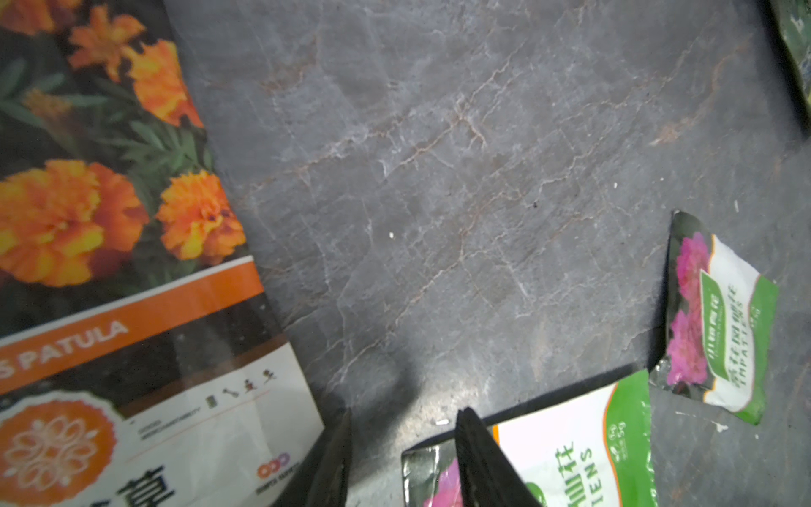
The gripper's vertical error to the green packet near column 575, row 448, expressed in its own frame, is 0.053 meters down.
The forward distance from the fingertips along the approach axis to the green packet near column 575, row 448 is 0.022 meters.
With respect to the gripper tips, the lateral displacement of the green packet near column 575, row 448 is 0.085 meters right.
